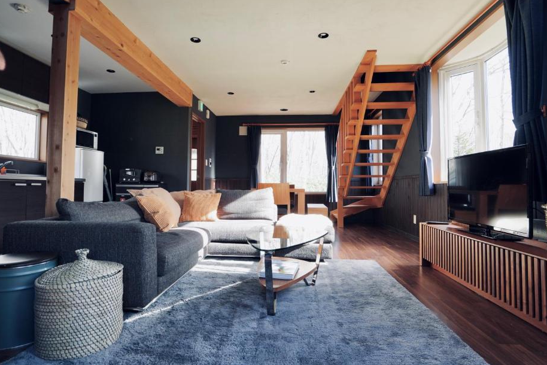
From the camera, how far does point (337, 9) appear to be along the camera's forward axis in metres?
3.04

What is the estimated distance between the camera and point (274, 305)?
1900 mm

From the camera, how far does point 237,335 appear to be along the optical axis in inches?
63.6

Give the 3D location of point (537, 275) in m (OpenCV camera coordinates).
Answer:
(1.47, 0.52, 1.72)

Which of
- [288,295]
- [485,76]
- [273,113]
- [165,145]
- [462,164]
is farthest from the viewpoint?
[273,113]

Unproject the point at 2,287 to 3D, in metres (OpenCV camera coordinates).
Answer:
(-1.36, 0.53, 1.48)

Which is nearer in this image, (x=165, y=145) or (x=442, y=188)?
(x=442, y=188)

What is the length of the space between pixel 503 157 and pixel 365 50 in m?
2.38

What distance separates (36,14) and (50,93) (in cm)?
135

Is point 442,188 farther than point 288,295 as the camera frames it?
Yes

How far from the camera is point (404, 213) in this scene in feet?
16.7

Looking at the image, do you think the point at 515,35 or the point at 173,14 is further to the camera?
the point at 173,14

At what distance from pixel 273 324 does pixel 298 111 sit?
6168mm

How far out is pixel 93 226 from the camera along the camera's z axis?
1.79 meters

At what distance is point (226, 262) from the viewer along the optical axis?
3075mm

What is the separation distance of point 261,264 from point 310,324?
0.74 meters

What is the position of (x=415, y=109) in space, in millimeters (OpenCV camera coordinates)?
(2099, -1078, 4494)

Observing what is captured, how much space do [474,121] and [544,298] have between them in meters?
2.57

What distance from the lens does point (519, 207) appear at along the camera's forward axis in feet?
6.91

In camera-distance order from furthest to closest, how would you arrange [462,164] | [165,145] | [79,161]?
[165,145] > [79,161] > [462,164]

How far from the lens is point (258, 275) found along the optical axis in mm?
2157

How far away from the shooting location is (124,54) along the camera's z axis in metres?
3.34

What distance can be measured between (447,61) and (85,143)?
18.2 feet
